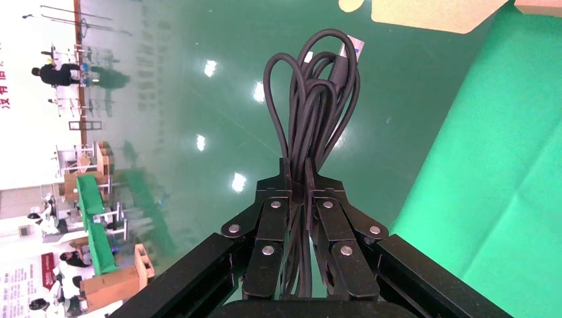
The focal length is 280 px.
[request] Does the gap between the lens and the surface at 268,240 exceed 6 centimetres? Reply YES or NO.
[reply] YES
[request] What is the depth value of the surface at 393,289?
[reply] 10 centimetres
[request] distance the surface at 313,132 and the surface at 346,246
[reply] 7 centimetres
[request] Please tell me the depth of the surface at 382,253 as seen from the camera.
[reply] 10 centimetres
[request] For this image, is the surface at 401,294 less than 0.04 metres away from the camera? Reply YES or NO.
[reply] NO
